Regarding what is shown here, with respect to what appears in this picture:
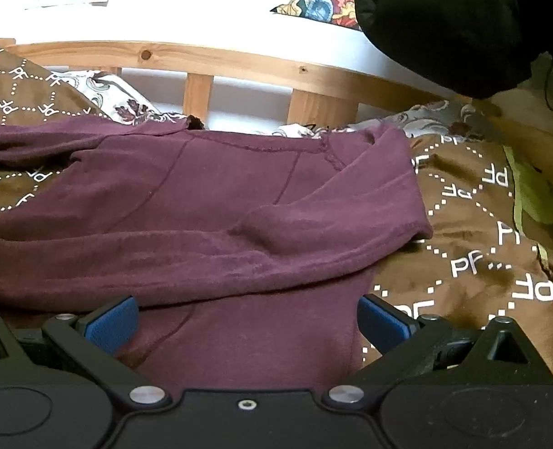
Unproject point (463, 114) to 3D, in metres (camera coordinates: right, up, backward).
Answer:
(0.271, 0.153, -0.415)

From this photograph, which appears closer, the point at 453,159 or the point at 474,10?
the point at 474,10

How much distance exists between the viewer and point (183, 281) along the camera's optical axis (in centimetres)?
22.0

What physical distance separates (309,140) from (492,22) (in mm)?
256

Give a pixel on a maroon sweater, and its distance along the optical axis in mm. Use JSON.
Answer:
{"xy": [199, 197], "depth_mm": 335}

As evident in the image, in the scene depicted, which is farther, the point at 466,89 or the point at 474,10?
the point at 466,89

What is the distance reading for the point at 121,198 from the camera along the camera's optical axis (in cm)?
31.7

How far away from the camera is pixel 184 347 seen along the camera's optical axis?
184 mm

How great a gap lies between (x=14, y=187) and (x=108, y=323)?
1.125ft

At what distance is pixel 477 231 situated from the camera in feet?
0.867

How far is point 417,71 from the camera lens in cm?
36.1

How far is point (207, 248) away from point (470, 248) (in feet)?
0.742

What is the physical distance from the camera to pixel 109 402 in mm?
49

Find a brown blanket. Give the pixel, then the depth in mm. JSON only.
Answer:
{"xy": [471, 229], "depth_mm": 268}

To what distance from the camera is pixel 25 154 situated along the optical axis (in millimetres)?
323

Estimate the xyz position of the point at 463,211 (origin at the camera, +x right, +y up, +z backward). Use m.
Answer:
(0.175, 0.011, -0.283)

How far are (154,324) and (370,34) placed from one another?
14.72 inches

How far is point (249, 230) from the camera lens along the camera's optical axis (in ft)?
0.979

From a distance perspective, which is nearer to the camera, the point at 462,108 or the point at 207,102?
the point at 462,108
